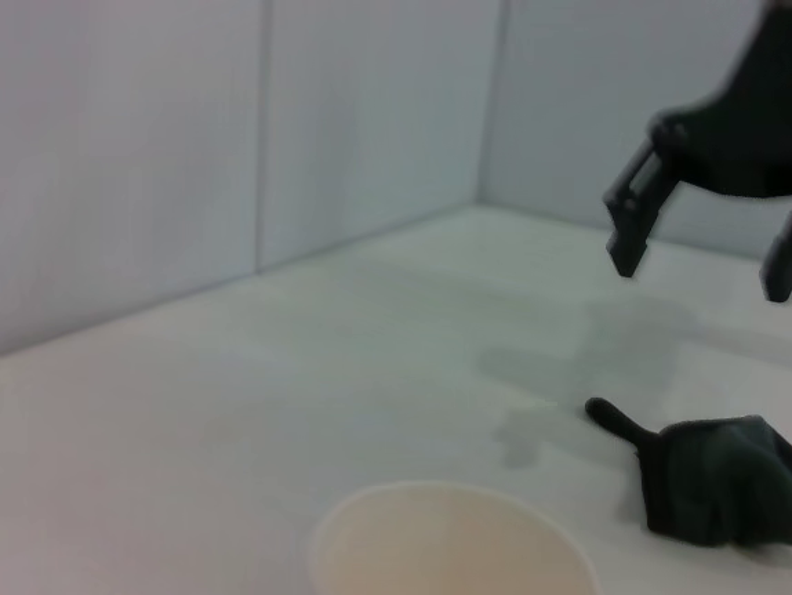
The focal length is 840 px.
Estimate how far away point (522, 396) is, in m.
0.491
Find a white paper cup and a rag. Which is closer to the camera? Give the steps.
White paper cup: at (456, 580), depth ≈ 33.1 cm
Rag: at (725, 483), depth ≈ 37.3 cm
Depths: 33.1 < 37.3
Answer: white paper cup
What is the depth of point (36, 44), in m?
0.444
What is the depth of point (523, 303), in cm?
64.9
